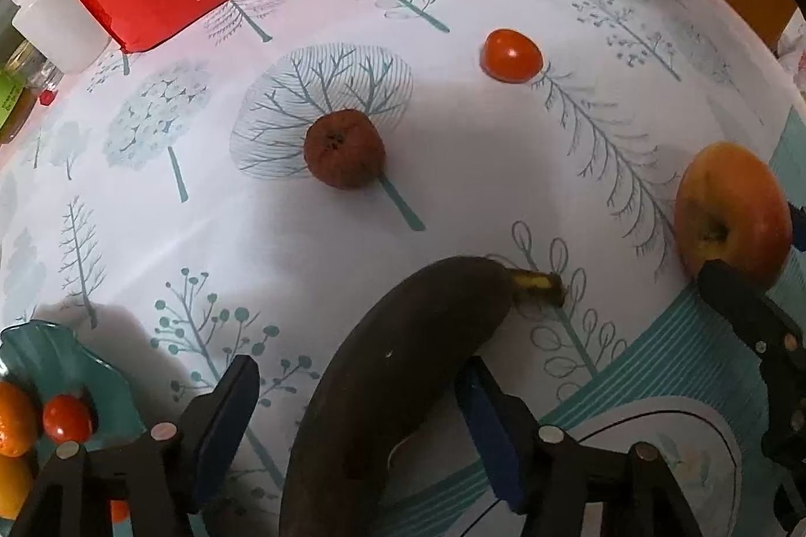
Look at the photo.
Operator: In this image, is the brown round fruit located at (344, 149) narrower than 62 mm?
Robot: yes
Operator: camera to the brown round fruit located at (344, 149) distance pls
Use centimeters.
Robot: 12.4 cm, roughly.
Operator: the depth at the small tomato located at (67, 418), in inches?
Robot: Somewhere near 4.6 in.
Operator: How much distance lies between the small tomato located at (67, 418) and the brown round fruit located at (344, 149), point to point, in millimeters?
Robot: Just about 173 mm.
